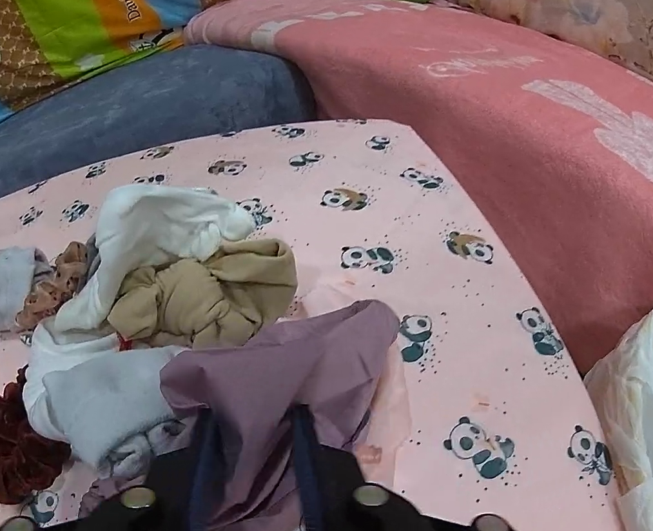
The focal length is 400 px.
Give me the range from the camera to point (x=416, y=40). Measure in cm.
It's about 53.7 cm away.
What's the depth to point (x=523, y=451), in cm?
Roughly 16.5 cm.
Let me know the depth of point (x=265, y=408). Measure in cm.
10.5 cm.
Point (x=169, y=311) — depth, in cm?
Around 18.9 cm.
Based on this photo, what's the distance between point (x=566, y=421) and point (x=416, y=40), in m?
About 0.556 m.
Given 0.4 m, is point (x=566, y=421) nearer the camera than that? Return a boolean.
True
